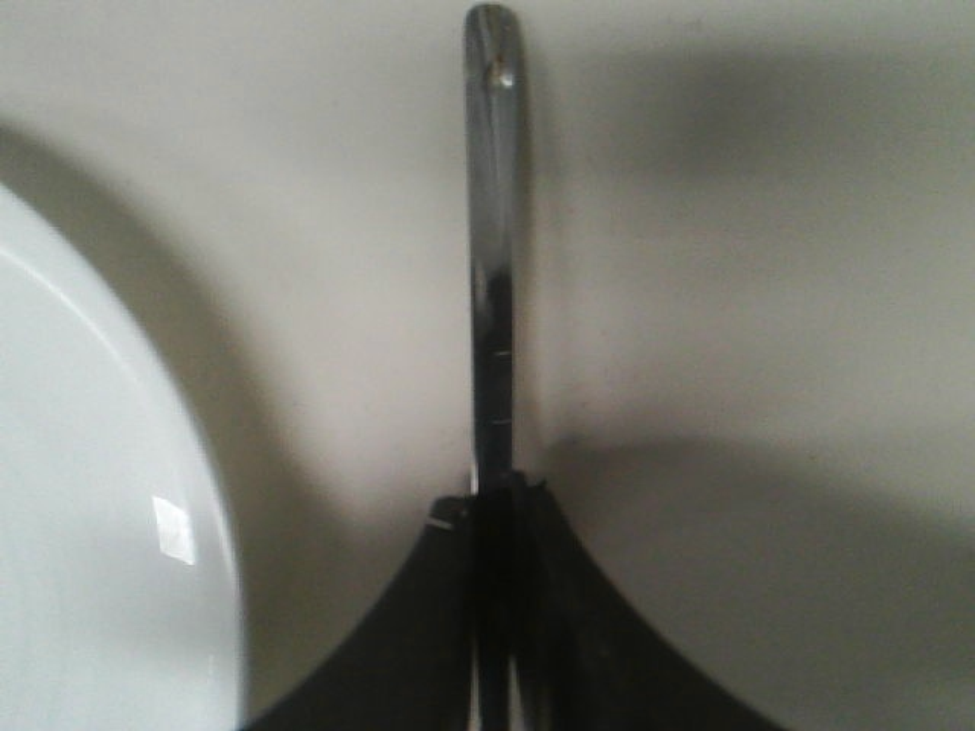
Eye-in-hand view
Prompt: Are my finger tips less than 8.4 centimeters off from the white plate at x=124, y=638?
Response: yep

